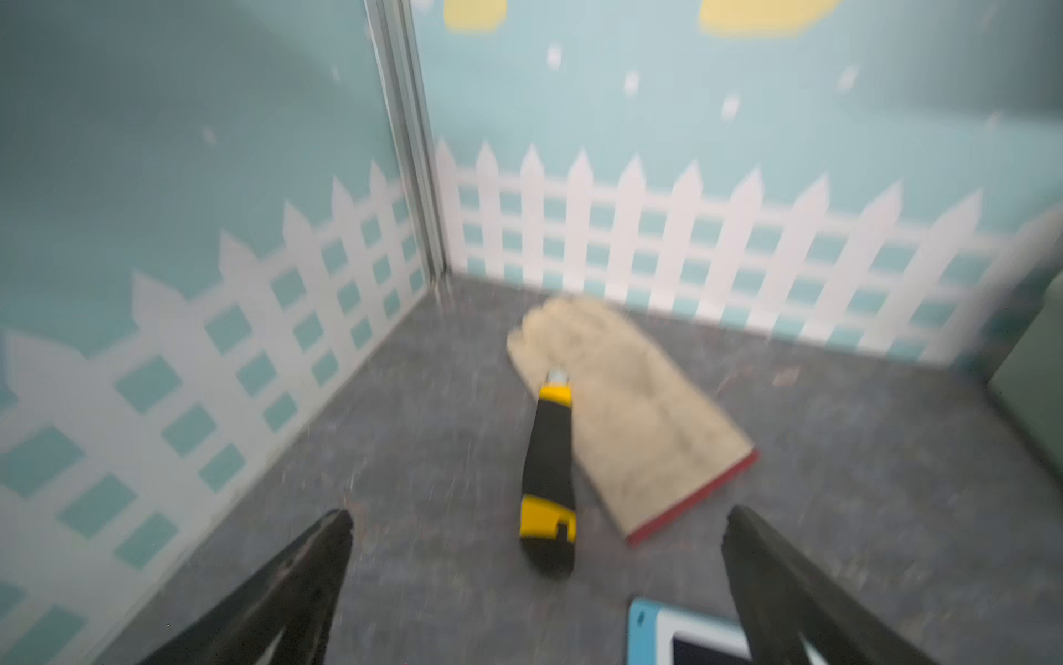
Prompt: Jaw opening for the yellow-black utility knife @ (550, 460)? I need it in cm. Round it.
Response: 4 centimetres

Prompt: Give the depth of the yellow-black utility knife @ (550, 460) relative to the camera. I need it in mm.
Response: 280 millimetres

